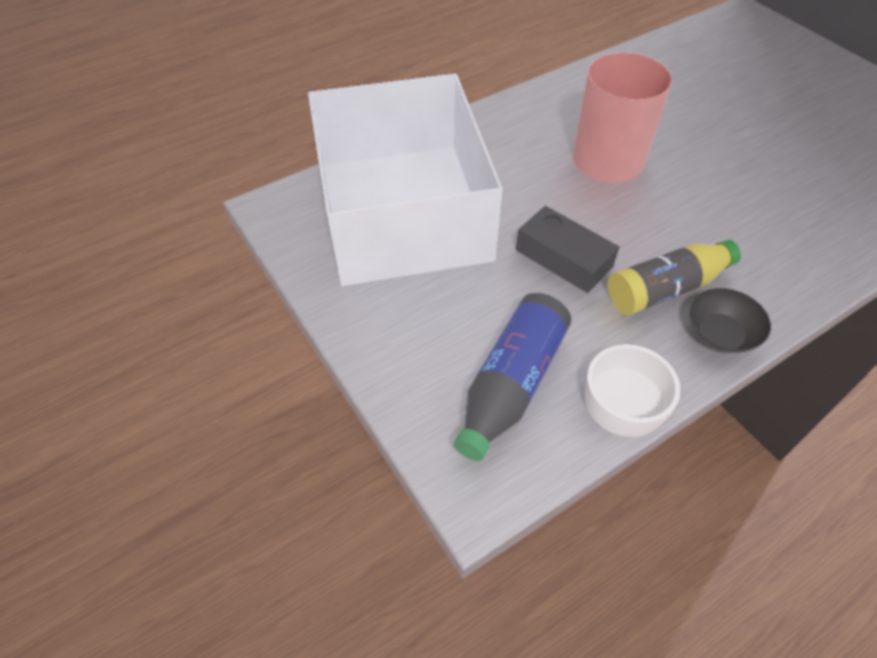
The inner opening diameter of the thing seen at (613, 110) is 9 centimetres.
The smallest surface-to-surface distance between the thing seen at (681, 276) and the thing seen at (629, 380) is 5 centimetres.
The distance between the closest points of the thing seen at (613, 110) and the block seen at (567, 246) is 11 centimetres.
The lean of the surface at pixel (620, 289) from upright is 0°.
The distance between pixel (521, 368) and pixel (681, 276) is 22 centimetres.
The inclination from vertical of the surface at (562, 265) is 1°.
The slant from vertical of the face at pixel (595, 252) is 90°.
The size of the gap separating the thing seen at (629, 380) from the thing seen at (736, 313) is 6 centimetres.
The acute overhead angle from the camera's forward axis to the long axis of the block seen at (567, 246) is 48°.
